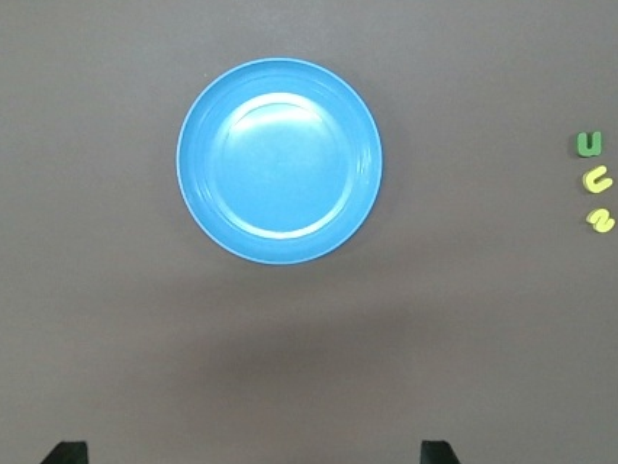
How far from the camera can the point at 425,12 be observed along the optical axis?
0.546 meters

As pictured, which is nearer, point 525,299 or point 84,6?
point 84,6

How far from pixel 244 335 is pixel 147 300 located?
0.108 meters

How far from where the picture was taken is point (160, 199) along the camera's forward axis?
0.565 m

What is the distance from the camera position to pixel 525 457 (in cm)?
62.2

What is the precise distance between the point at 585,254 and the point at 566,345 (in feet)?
0.328

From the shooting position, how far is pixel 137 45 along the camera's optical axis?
0.541 metres

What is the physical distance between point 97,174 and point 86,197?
0.088 feet

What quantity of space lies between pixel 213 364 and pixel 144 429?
0.357 feet

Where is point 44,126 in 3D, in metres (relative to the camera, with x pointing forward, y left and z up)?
(0.550, 0.263, 0.104)

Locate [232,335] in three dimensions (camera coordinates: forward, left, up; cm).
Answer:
(58.9, 8.1, -10.9)

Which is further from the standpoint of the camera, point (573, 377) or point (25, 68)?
point (573, 377)

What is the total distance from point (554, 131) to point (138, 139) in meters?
0.415

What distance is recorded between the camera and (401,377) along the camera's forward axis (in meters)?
0.602

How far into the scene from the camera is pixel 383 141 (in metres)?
0.563

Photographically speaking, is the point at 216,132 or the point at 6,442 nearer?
the point at 216,132

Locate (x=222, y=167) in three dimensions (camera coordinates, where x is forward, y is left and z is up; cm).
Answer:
(55.5, 8.6, 6.4)

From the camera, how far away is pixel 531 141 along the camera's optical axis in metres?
0.569

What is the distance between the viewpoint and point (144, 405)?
1.962ft

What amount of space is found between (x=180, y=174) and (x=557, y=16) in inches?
15.55

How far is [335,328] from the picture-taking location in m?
0.591
